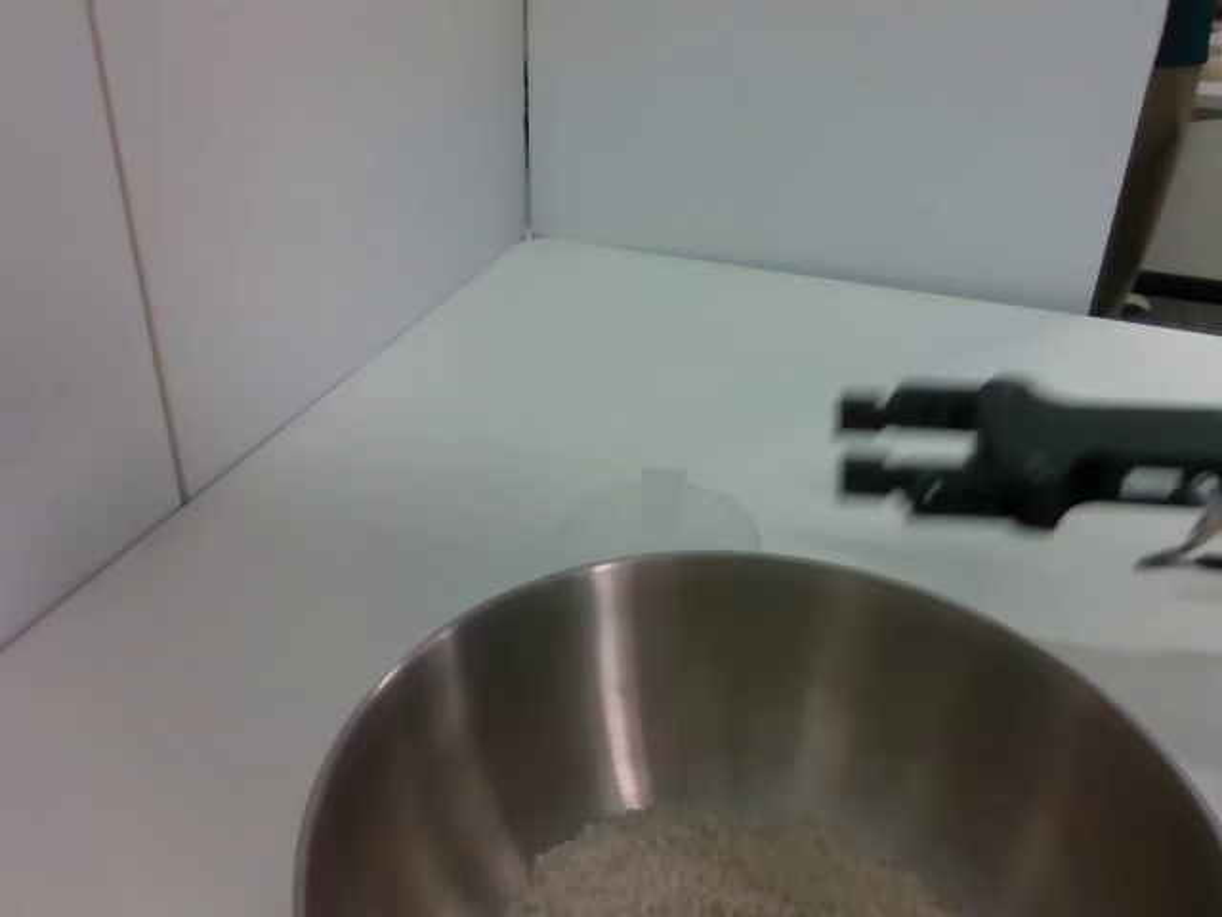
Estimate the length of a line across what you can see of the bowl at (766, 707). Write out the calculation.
True span ≈ 21.9 cm
Edge pixels: (340, 734), (1146, 734)
Apparent span = 1146 - 340 = 806 px
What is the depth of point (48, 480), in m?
0.470
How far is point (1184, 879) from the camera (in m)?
0.298
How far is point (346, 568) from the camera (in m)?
0.514
